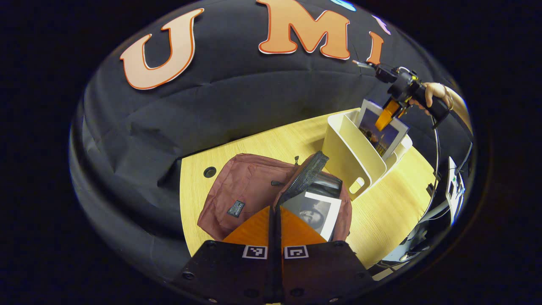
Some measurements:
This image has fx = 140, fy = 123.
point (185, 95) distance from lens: 0.329 m
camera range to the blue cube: not in view
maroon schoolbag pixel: (246, 186)
